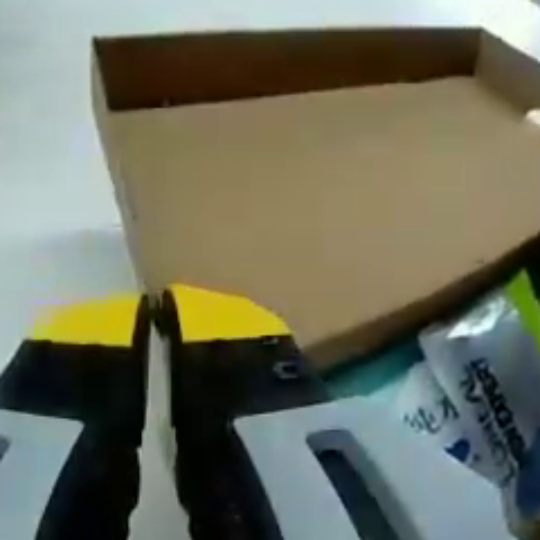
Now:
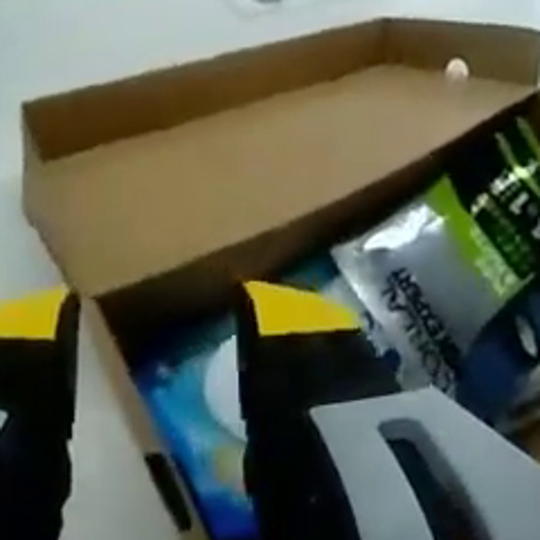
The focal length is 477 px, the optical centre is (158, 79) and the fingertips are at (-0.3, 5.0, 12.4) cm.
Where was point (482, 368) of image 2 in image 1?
out of view
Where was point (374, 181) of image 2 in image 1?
[460, 267]
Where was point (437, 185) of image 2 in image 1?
[515, 279]
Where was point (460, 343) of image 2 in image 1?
[525, 433]
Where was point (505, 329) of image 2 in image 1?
out of view
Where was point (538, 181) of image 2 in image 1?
out of view
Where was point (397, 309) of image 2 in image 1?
[474, 400]
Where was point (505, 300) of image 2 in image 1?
out of view
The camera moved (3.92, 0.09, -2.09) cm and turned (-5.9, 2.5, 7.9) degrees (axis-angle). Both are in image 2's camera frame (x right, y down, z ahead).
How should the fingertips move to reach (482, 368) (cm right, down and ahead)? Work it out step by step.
Same point in image 1: out of view, so can't triangulate
Depth ≈ 14.6 cm
Right of the camera ≈ 14.4 cm
Down from the camera ≈ 12.9 cm
Offset = (right, down, depth) - fingertips = (14.4, 12.9, 14.6) - (-0.3, 5.0, 12.4) = (14.7, 7.9, 2.2) cm
Is that point where the fingertips would close? no
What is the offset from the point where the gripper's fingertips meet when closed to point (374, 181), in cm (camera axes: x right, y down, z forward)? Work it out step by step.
Same point in image 1: (460, 267)
Lens distortion: too large to triangulate
Depth ≈ 19.1 cm
Right of the camera ≈ 9.5 cm
Down from the camera ≈ 4.4 cm
Offset = (right, down, depth) - fingertips = (9.5, 4.4, 19.1) - (-0.3, 5.0, 12.4) = (9.8, -0.6, 6.7) cm
Is that point where the fingertips would close? no
